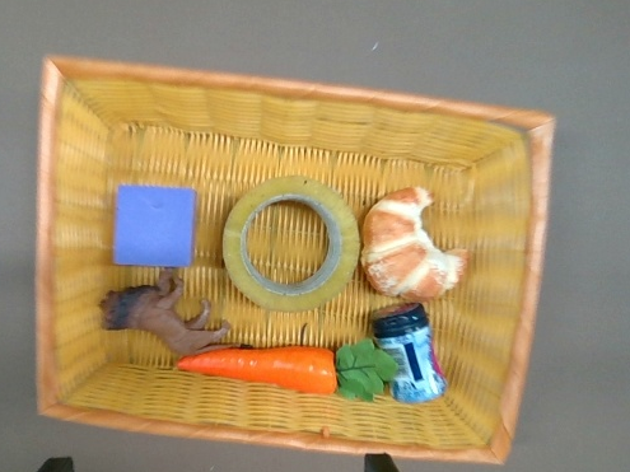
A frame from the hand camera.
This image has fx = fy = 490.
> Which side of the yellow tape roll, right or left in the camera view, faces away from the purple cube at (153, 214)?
right
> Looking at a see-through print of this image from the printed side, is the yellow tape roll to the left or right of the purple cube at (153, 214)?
right
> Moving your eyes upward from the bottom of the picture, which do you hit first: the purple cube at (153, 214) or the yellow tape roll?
the yellow tape roll
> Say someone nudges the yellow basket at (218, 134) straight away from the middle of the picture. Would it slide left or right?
left
